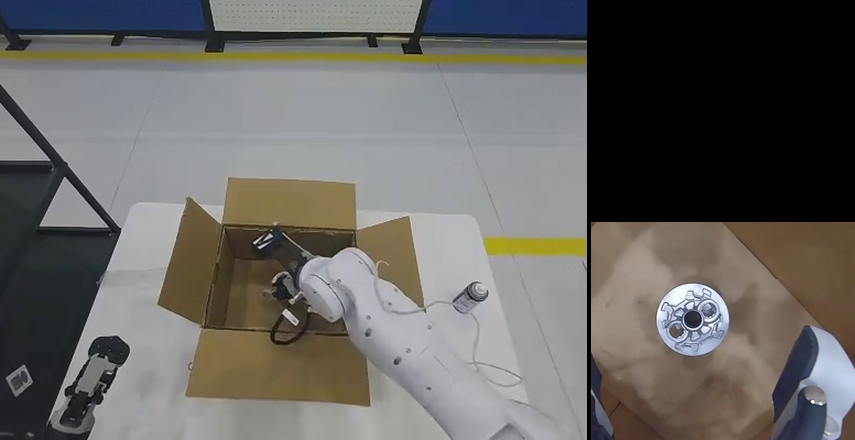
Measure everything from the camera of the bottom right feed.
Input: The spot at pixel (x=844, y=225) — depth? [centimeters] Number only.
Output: 9.4
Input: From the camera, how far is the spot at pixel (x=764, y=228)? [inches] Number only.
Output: 6.0
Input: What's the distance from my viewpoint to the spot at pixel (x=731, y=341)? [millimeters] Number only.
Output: 233
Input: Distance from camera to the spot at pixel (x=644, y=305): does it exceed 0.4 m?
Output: No.
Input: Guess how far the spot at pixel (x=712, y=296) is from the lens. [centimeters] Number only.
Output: 16.8
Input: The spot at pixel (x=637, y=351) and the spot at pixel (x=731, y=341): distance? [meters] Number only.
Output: 0.102
